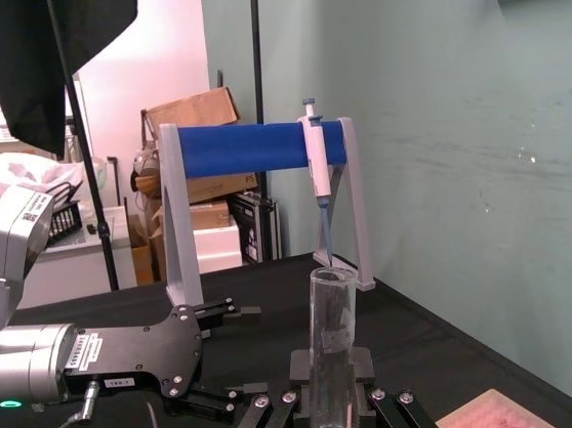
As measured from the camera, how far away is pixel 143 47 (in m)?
2.418

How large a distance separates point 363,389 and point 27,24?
113.7cm

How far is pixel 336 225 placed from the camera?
1338 millimetres

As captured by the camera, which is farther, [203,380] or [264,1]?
[264,1]

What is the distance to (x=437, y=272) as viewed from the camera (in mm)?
954

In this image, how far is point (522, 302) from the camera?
0.752 m

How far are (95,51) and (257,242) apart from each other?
92.1 centimetres

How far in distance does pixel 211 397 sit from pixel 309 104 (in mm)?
436

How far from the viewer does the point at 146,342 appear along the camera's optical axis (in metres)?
0.324

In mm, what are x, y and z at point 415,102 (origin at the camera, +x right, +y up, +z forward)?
(304, 261, 934)

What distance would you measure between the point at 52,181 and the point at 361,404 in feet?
4.268

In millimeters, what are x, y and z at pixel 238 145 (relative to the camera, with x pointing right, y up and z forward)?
(-66, 95, 571)

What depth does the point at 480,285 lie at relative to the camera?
83.8 centimetres

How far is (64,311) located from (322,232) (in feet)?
1.394

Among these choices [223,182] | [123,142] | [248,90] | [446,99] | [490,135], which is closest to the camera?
[490,135]

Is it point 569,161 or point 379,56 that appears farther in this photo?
point 379,56

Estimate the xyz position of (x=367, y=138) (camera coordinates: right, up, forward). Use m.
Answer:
(0.229, 0.212, 1.126)

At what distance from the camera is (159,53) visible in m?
2.456

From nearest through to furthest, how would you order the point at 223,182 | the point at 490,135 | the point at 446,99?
the point at 490,135
the point at 446,99
the point at 223,182

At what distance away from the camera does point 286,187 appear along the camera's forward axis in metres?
1.709

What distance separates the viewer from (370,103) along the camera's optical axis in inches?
43.00

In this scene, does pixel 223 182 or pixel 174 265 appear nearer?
pixel 174 265

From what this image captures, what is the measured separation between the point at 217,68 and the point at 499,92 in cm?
191.3
